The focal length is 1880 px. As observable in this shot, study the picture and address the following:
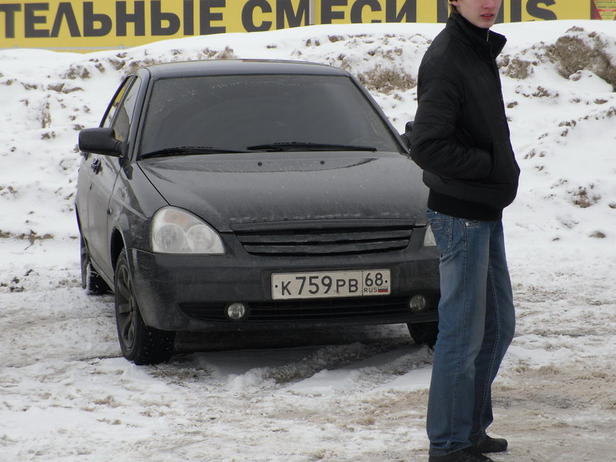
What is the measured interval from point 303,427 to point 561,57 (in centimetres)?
1761

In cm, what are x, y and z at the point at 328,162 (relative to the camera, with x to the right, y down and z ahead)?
(11, -36, 980)

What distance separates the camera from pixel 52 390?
8284 mm

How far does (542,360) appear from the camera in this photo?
9.24 metres

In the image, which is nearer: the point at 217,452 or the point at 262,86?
the point at 217,452

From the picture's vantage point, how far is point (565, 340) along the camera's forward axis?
395 inches

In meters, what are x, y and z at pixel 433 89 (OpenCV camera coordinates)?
(0.39, -0.44, 5.84)

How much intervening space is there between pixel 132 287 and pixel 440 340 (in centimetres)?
292

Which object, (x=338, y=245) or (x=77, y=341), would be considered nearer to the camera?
(x=338, y=245)

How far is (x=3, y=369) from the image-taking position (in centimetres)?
905

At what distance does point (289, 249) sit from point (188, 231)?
0.47 meters

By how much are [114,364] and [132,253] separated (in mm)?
685

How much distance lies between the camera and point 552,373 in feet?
29.0

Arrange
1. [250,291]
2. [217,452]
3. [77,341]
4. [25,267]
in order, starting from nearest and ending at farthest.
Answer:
[217,452] → [250,291] → [77,341] → [25,267]

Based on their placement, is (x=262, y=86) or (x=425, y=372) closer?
(x=425, y=372)

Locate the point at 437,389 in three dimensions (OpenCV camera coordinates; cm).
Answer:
(43, 52, 622)

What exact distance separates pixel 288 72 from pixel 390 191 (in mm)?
2292

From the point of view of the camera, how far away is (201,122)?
1031 cm

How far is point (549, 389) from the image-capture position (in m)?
8.32

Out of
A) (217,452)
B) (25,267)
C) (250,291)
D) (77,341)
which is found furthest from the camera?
(25,267)

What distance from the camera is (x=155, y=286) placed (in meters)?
8.49

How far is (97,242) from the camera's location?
10.9 m

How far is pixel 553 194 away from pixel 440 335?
40.1 ft
